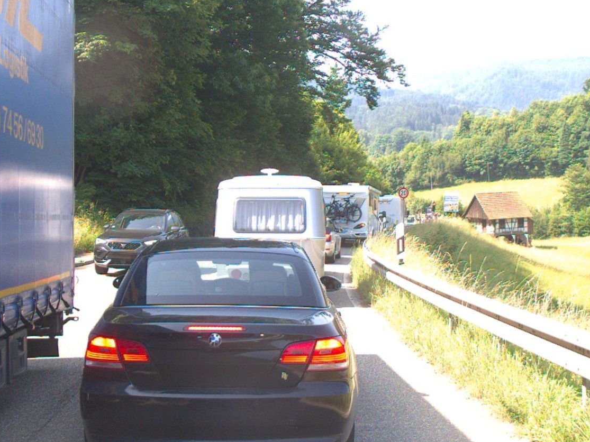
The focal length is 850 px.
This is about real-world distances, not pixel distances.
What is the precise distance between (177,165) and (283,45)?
39.6 feet

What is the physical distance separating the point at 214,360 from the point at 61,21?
15.2ft

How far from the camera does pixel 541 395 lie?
635 centimetres

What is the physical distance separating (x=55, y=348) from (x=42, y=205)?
2346 mm

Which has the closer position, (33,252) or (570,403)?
(570,403)

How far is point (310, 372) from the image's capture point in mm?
4693

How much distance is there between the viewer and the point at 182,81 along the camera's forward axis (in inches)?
1514

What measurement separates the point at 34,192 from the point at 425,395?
146 inches

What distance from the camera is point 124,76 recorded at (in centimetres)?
3527

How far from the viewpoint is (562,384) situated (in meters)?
6.68

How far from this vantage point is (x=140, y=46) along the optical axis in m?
35.7

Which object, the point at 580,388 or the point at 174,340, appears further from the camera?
the point at 580,388

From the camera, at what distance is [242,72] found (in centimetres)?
4177

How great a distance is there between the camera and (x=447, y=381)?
8.23m

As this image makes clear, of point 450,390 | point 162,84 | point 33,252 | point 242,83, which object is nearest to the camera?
point 33,252

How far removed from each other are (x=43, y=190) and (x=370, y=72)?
2623 inches

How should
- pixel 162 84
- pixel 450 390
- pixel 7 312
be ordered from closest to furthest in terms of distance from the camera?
pixel 7 312
pixel 450 390
pixel 162 84

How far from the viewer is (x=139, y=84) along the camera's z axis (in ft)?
109

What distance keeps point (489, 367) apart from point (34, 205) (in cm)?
416

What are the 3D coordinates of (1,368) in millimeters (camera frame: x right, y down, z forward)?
(-2193, 1051, 6275)

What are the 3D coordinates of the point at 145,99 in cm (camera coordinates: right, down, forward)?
(-613, -477, 3472)

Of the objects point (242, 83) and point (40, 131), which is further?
point (242, 83)

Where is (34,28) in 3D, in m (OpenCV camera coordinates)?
(-2.14, -1.51, 6.92)
